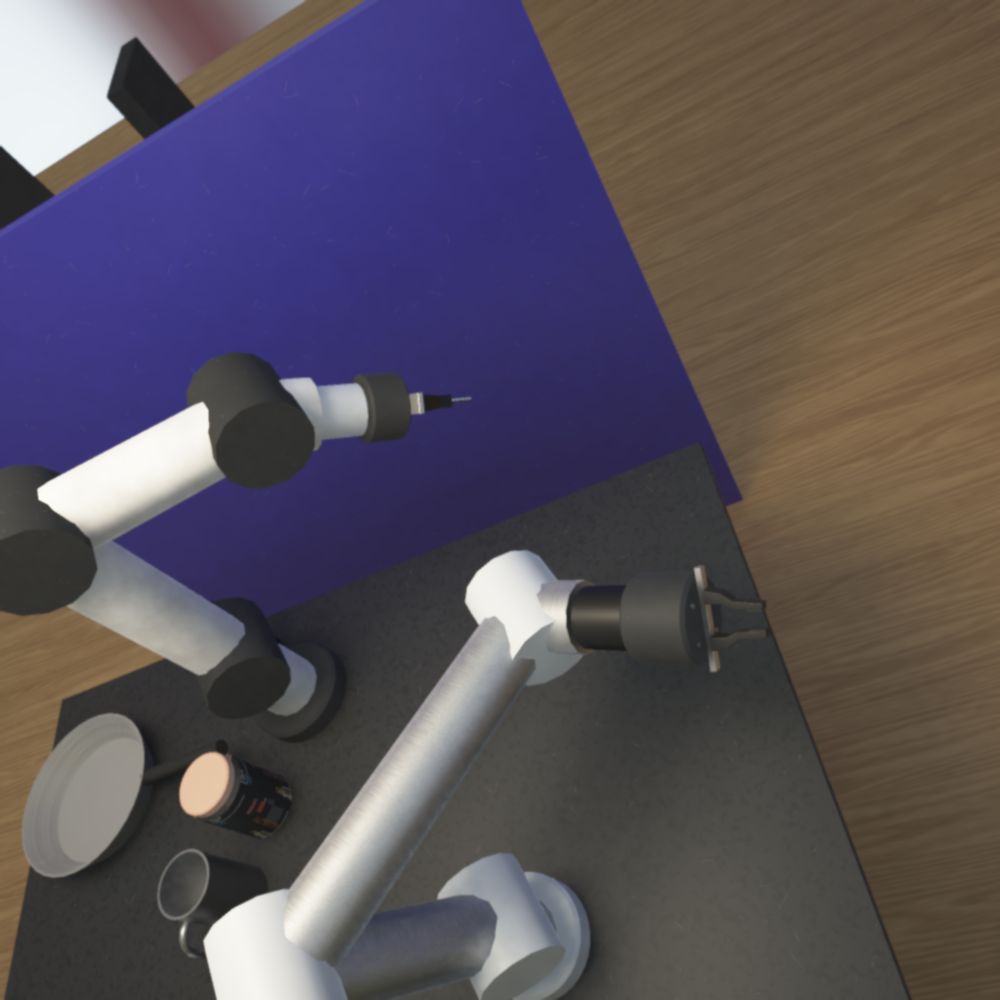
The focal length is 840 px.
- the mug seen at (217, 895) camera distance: 1.02 metres.
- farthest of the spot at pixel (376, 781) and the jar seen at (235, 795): The jar seen at (235, 795).
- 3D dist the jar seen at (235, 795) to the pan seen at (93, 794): 0.41 metres.
